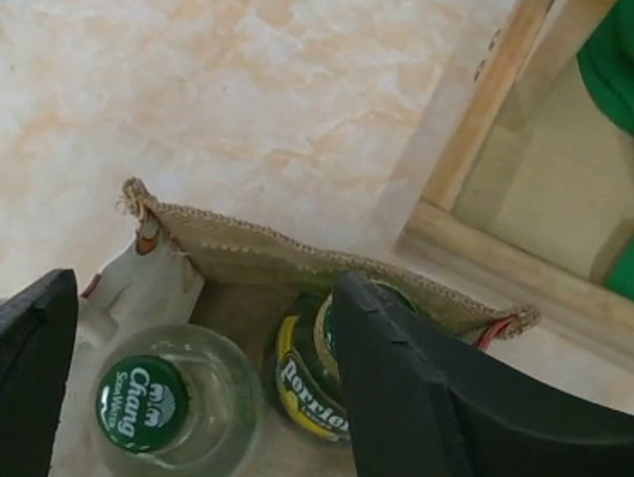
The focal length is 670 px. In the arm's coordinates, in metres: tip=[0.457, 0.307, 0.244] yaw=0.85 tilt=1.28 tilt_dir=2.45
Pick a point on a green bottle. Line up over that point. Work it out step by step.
Green bottle: pixel (312, 380)
Going straight down, the gripper lands at: (231, 354)
Gap right in the picture ≈ 0.027 m
Gap up in the picture ≈ -0.011 m
Picture right, in the arm's axes = (cos(yaw), sin(yaw)) = (cos(0.85), sin(0.85)) = (0.660, 0.751)
Picture up, in the arm's axes = (-sin(yaw), cos(yaw)) = (-0.751, 0.660)
Move = gap right × picture right + gap up × picture up = 0.027 × (0.660, 0.751) + (-0.011) × (-0.751, 0.660) = (0.026, 0.013) m
Goal = tip + move = (0.457, 0.307) + (0.026, 0.013) = (0.483, 0.320) m
Distance to move = √(0.026² + 0.013²) = 0.029 m
Lined up before the move (within 0.02 m)? 0.029 ≥ 0.02, so no
